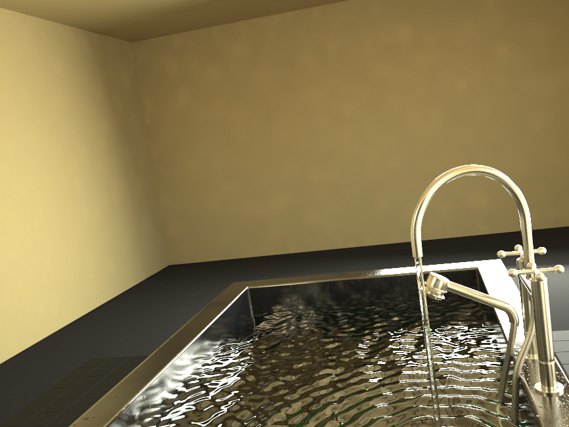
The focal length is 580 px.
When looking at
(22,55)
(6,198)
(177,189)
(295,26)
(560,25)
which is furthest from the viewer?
(177,189)

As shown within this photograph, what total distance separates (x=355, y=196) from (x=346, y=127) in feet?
2.53

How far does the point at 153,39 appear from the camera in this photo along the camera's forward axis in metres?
6.68

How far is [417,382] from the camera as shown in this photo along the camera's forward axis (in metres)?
1.52

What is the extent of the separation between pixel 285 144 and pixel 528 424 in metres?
5.51

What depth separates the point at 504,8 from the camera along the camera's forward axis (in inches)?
228

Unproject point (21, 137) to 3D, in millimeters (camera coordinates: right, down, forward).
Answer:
(-2127, -614, 4726)

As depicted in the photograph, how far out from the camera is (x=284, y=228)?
21.9 ft

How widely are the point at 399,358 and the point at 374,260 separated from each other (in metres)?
4.09

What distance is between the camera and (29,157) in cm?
480

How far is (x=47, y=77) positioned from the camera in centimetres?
514

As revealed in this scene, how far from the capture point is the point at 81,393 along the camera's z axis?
348cm

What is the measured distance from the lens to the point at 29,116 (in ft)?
15.9

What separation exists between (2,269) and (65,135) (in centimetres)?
146

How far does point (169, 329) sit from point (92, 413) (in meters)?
3.19

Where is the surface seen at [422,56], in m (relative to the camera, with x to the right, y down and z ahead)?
(1.44, -1.64, 6.05)

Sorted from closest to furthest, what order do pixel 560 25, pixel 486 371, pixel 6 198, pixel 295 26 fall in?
pixel 486 371
pixel 6 198
pixel 560 25
pixel 295 26

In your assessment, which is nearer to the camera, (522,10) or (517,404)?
(517,404)

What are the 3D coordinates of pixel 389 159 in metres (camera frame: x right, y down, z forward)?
(1.14, -0.58, 6.29)

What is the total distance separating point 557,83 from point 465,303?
4.56m

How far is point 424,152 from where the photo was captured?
6.20m

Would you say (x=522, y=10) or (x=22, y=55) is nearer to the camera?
(x=22, y=55)
